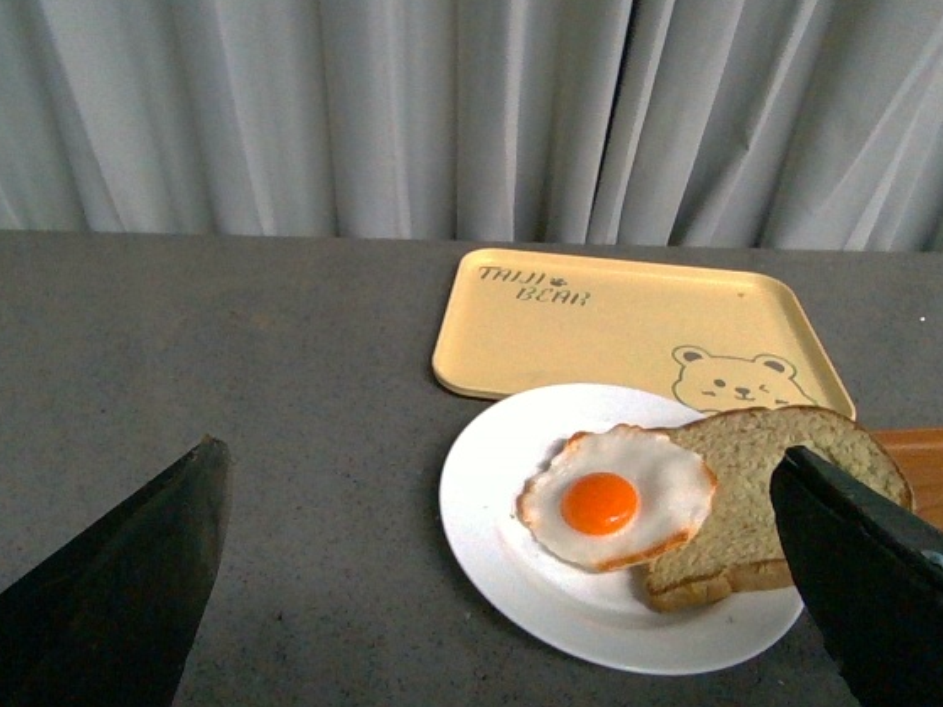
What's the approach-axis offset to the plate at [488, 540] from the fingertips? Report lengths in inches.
7.2
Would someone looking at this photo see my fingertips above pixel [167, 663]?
yes
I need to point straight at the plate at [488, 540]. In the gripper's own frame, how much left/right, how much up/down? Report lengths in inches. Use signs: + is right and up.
[0.8, -8.7]
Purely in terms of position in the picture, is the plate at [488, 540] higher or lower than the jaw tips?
lower
